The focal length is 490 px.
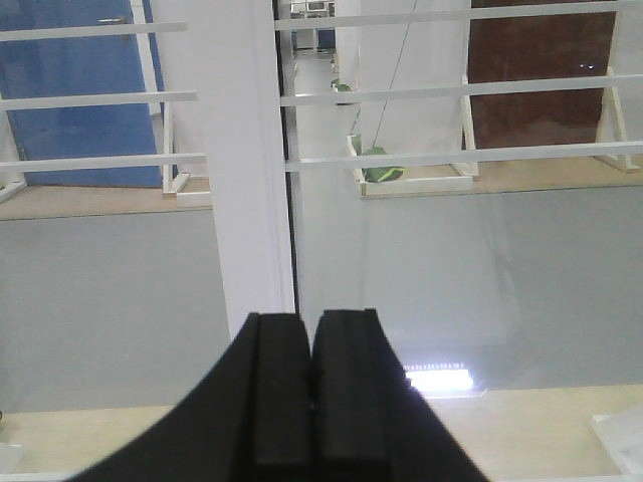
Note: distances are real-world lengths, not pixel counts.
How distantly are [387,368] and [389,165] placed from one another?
431 mm

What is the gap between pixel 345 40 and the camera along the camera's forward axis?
0.462 meters

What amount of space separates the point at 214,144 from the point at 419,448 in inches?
17.96

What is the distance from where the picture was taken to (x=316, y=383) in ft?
0.286

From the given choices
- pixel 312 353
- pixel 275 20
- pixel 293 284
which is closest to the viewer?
pixel 312 353

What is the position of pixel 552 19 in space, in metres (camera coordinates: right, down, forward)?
(0.222, -0.181, 0.458)

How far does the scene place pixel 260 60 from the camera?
0.470 meters

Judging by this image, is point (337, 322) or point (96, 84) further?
point (96, 84)

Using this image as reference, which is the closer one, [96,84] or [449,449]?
[449,449]

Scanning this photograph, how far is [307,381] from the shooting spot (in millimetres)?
88

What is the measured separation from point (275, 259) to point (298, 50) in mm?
220

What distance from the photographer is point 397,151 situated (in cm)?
50.4

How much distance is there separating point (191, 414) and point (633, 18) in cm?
53.8

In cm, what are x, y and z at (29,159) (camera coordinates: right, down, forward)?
(-30.1, -6.3, 54.3)

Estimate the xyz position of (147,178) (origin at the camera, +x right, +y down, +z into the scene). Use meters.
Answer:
(-0.185, -0.045, 0.573)

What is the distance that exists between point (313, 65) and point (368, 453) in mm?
439

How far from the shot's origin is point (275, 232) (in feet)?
1.755

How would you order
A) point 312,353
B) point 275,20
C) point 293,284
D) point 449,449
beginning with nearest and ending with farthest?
point 449,449 < point 312,353 < point 275,20 < point 293,284

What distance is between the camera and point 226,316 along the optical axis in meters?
0.605

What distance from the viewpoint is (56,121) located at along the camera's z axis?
0.549 metres

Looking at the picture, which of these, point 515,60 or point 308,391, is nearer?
point 308,391

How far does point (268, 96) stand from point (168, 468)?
0.443m

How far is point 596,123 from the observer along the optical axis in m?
0.493
